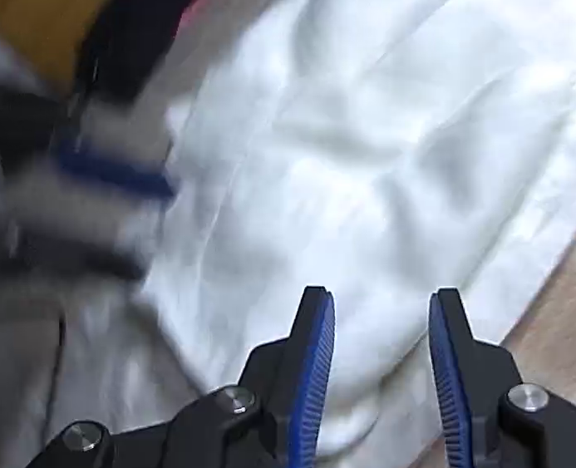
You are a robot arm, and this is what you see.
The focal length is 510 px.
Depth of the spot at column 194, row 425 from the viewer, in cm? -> Around 7.7 centimeters.
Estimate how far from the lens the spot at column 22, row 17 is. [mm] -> Around 722 millimeters.
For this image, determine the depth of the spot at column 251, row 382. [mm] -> Around 91 millimeters.
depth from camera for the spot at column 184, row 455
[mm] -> Around 70 millimeters.
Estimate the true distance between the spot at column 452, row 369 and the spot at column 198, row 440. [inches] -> Around 1.9 inches.
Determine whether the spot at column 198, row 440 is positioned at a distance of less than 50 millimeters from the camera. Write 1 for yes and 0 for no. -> 0
